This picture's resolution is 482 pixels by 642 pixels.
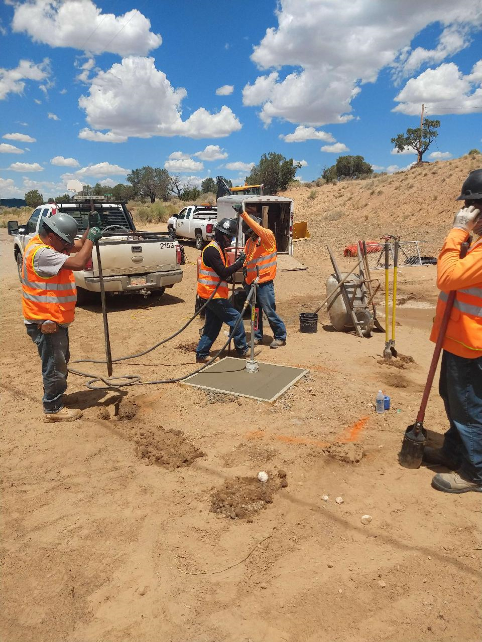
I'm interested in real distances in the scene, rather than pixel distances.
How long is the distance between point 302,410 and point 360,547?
195 centimetres

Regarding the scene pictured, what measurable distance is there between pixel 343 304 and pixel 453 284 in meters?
4.53

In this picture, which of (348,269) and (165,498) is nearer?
(165,498)

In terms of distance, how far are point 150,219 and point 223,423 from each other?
3069 centimetres

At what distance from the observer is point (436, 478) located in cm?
326

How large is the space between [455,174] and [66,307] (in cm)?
2795

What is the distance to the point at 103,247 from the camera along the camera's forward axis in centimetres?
797

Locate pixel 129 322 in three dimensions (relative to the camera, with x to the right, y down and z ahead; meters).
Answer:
(-2.08, 0.03, 8.20)

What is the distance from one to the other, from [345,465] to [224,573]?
1466mm

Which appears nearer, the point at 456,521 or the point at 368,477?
the point at 456,521

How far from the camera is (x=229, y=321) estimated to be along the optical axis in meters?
5.80

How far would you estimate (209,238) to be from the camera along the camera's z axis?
1678 centimetres

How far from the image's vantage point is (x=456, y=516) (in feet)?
9.71

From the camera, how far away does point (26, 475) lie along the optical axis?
358cm

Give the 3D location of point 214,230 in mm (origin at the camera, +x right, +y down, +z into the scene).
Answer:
(-355, -1199, 5793)

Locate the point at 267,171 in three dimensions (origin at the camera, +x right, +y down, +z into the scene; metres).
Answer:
(2.85, -16.18, 47.28)

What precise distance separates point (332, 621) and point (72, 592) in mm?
1432

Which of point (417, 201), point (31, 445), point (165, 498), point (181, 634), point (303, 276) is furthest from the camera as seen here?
point (417, 201)

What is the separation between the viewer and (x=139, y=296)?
1040cm

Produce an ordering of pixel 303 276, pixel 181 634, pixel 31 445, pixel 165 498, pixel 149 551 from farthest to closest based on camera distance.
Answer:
pixel 303 276 > pixel 31 445 > pixel 165 498 > pixel 149 551 > pixel 181 634

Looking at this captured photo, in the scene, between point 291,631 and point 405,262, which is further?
point 405,262

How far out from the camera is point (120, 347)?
6.85 metres

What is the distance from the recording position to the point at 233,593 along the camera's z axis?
2420 mm
